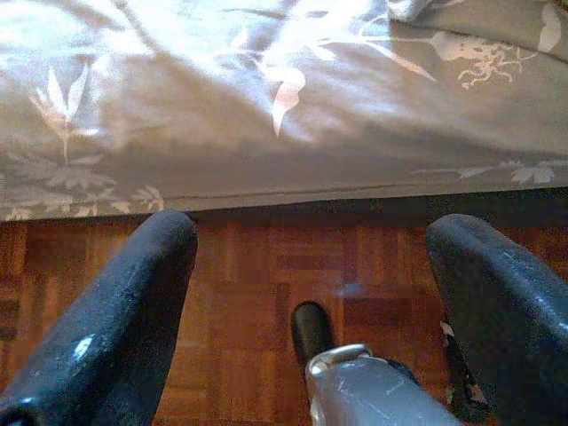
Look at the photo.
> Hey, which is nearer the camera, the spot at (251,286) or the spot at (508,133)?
the spot at (508,133)
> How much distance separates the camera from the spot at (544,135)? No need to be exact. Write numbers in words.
twenty-nine centimetres
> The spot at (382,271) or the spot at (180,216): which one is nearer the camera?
the spot at (180,216)
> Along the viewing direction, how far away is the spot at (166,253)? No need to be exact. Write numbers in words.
eight centimetres
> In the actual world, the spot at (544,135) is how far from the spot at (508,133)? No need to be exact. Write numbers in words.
three centimetres
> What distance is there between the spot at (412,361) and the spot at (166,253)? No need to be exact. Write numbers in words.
seventy centimetres
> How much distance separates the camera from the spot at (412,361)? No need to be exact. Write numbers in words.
sixty-seven centimetres
